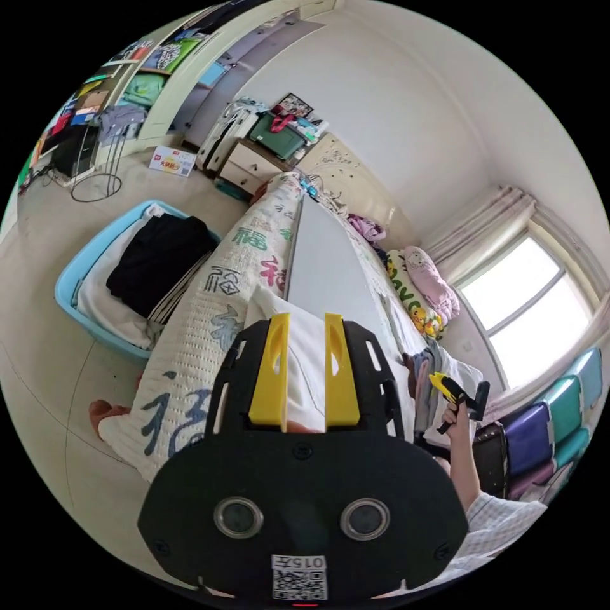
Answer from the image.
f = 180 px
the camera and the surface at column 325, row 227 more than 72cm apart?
Yes.
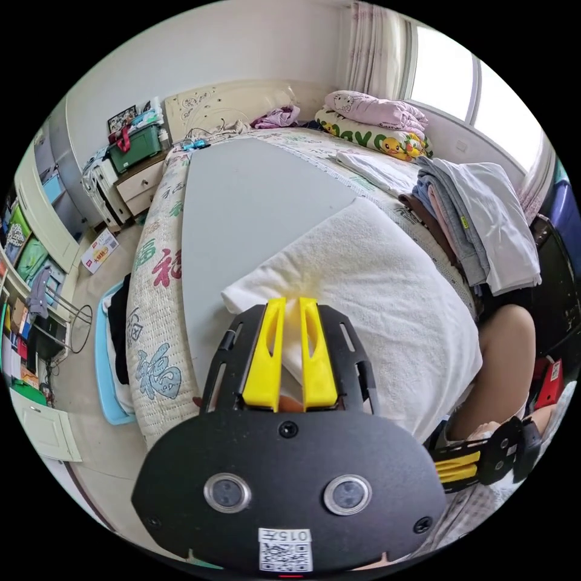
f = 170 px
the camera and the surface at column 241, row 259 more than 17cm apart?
Yes.
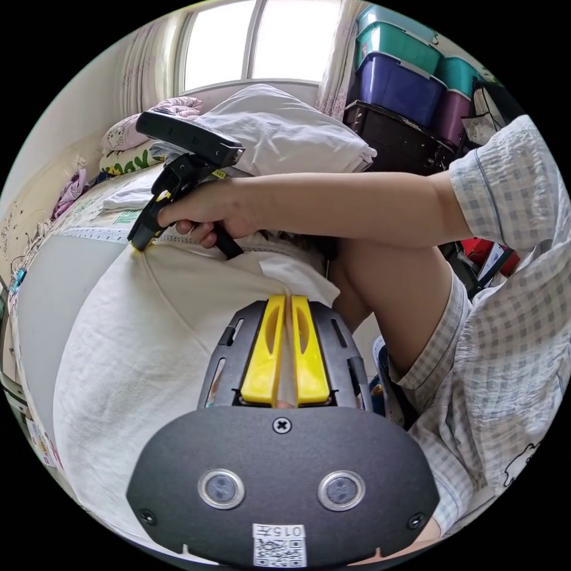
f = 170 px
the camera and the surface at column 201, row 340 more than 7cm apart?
Yes.
